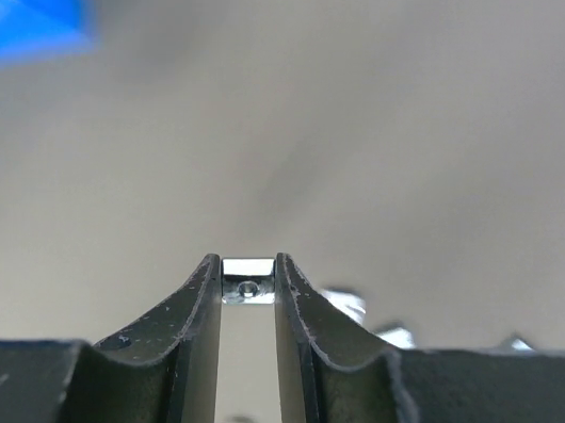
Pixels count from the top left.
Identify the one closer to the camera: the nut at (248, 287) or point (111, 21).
nut at (248, 287)
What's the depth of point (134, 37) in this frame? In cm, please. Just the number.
19.2
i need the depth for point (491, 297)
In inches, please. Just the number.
9.3
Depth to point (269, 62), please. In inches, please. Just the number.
7.8
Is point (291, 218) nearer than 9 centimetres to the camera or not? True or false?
false
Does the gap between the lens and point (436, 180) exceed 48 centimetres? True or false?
false
